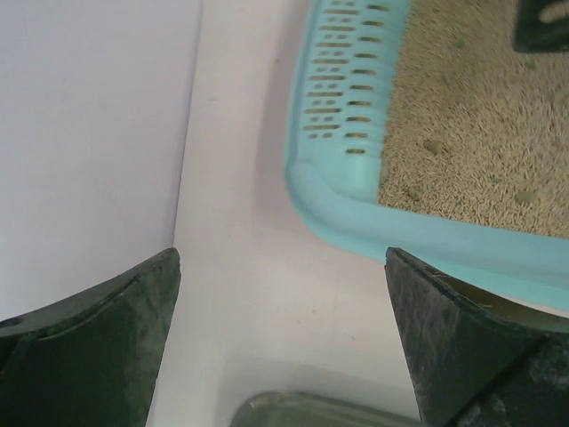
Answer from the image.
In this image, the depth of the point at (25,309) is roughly 13.4 inches.
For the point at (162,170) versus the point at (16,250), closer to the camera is the point at (16,250).
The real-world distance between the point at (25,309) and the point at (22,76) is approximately 8.9 inches.
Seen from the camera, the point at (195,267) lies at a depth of 18.4 inches.
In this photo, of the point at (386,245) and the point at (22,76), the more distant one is the point at (22,76).
